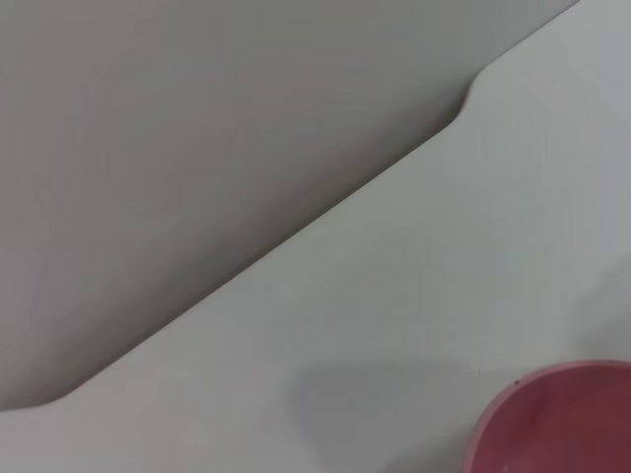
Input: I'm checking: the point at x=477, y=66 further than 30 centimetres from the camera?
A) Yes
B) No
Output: A)
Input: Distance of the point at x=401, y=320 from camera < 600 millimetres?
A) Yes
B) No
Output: A)
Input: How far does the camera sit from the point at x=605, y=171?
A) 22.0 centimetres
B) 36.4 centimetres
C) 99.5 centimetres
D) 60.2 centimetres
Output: B)
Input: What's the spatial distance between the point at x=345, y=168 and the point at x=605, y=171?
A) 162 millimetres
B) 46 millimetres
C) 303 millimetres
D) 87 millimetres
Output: A)
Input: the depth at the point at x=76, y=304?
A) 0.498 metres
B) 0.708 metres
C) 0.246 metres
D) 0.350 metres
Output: D)
